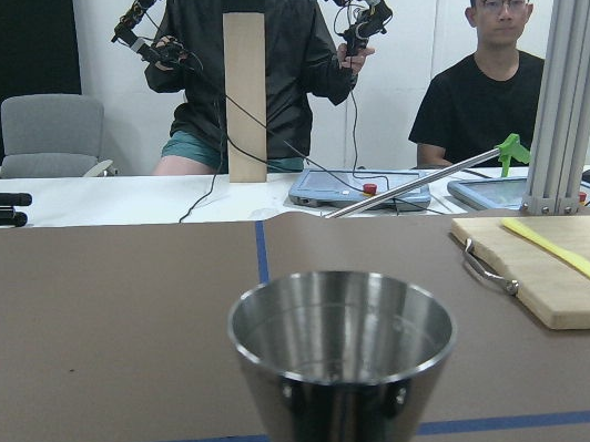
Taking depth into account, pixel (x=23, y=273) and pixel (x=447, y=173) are 0.85 metres apart.
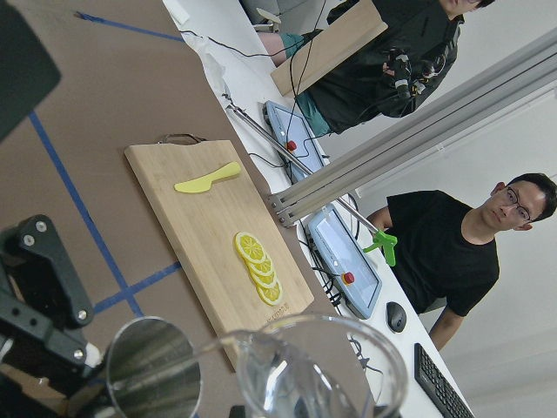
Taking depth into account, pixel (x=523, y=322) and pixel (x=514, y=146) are 1.08 metres apart.
